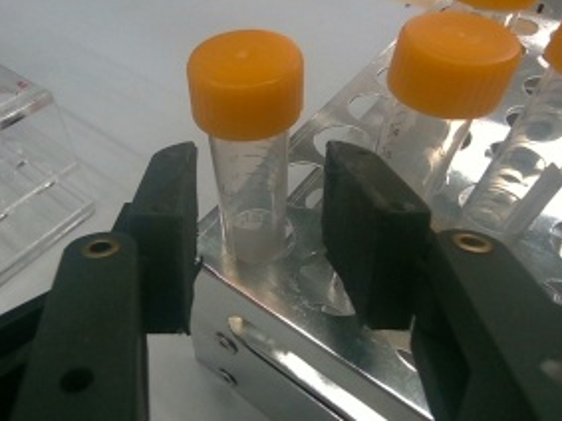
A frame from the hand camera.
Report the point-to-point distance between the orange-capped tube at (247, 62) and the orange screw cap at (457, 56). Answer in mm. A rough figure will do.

Approx. 35 mm

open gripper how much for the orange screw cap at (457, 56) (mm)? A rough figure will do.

Approx. 20 mm

